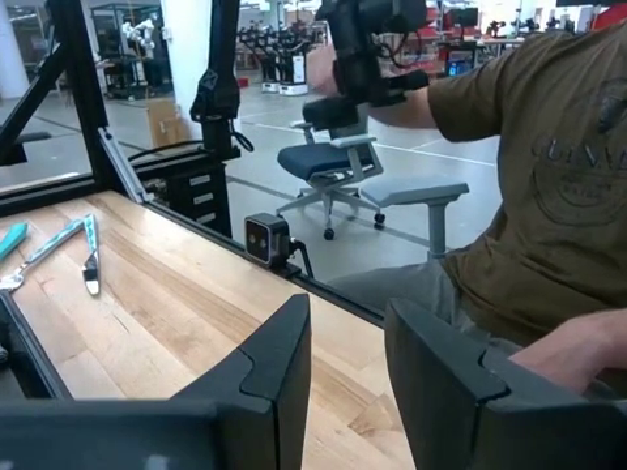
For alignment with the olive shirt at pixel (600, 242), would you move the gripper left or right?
right
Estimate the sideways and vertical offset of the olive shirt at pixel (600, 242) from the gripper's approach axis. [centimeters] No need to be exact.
29 centimeters right / 10 centimeters down
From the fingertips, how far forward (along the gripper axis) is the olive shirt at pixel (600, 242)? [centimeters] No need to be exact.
31 centimeters
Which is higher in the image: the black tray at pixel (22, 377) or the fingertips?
the fingertips
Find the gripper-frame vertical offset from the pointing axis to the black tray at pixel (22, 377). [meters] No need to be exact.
0.15 meters down
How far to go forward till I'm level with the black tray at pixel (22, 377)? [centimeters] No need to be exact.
16 centimeters
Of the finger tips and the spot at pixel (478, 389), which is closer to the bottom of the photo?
the spot at pixel (478, 389)
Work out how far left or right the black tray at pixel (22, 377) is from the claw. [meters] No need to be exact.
0.23 meters left
